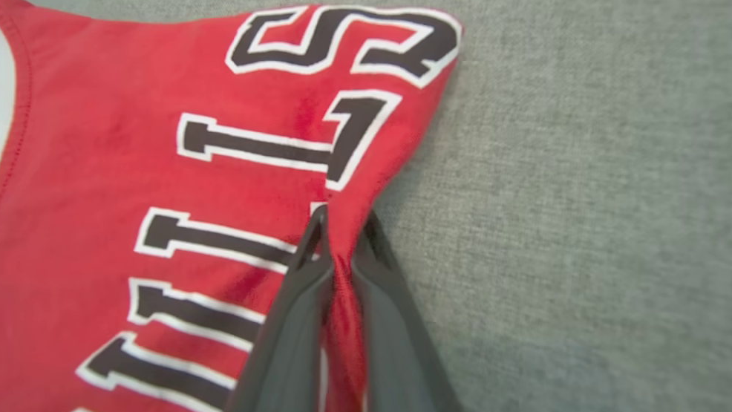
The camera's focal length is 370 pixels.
viewer distance to the spot at column 272, row 26	10.3 cm
line length the garment at column 99, row 163 to the spot at column 213, row 54	5.1 cm
estimated depth of the spot at column 342, row 122	9.1 cm
Euclidean the spot at column 342, row 122–the spot at column 272, row 56	3.2 cm
the garment at column 99, row 163 distance from lens	10.9 cm
the spot at column 636, row 311 to the spot at column 590, row 26 dist	7.3 cm
point-to-point distance the spot at column 272, row 26–the spot at column 427, row 252	7.8 cm
